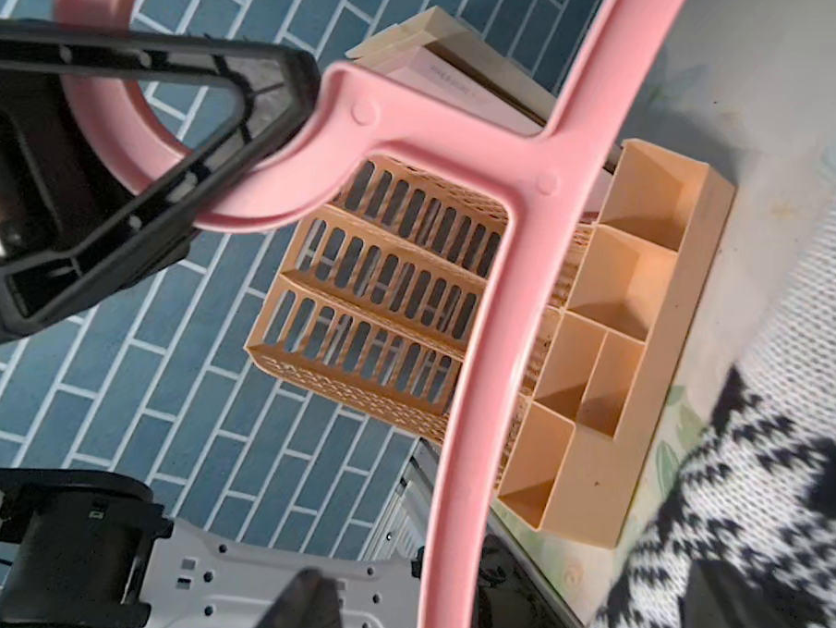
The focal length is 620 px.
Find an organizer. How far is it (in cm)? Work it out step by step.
Location: (575, 461)
Endpoints: (550, 532), (681, 155)
Span in pixels = sqrt((681 - 550)^2 + (532 - 155)^2) = 399 px
Actual span: about 33.0 cm
Distance from the camera = focal length * actual span / span in pixels = 620 * 33.0 / 399 = 51.3 cm
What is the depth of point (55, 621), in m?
0.356
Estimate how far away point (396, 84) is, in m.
0.138
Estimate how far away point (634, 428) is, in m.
0.532
